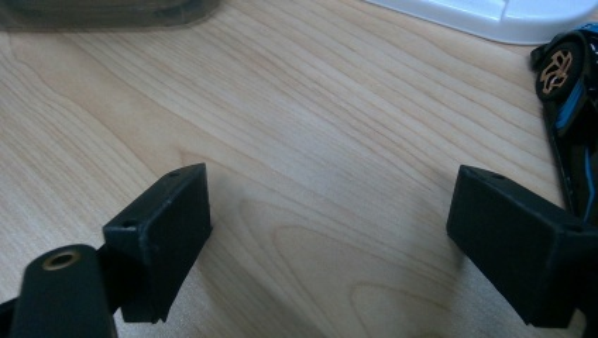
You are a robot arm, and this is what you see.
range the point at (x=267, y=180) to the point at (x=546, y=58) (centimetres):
12.5
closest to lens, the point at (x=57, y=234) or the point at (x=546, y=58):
point at (x=57, y=234)
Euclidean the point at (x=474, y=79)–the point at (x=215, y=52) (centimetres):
11.5
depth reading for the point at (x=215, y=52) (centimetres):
14.0
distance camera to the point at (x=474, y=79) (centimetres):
13.1
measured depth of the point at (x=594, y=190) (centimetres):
9.4
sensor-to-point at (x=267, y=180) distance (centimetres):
11.0
